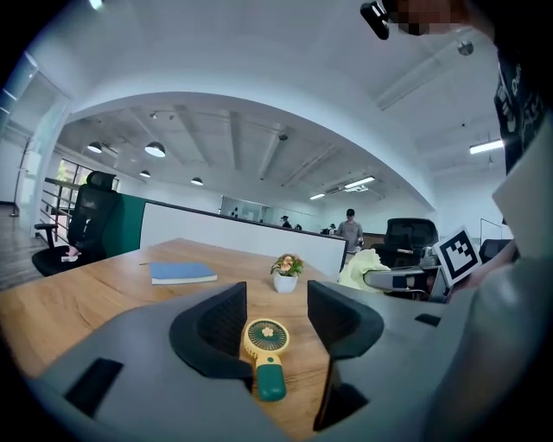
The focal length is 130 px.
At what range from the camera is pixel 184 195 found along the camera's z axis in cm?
448.0

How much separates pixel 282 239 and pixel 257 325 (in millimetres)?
843

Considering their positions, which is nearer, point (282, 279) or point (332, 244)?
point (282, 279)

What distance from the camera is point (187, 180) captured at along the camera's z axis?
4.512 m

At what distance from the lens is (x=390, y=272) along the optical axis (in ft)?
0.547

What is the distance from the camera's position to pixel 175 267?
0.387 m

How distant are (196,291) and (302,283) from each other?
1.443 ft

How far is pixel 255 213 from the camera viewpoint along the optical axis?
500.8 centimetres

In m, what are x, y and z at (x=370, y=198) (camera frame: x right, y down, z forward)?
(3.863, -0.906, 4.673)

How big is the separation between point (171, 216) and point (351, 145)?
2.141 meters

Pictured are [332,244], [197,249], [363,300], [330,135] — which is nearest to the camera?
[363,300]

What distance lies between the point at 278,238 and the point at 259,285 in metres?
0.586

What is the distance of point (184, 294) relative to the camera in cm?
28.2

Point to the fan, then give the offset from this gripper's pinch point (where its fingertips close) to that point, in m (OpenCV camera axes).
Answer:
(265, 338), offset (-0.026, 0.155, 0.073)

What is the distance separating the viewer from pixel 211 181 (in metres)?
4.734

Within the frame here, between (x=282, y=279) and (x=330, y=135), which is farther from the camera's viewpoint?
(x=330, y=135)

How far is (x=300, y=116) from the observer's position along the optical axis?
1.232 m

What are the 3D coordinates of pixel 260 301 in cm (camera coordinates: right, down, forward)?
(-4.7, 24.7, 35.7)
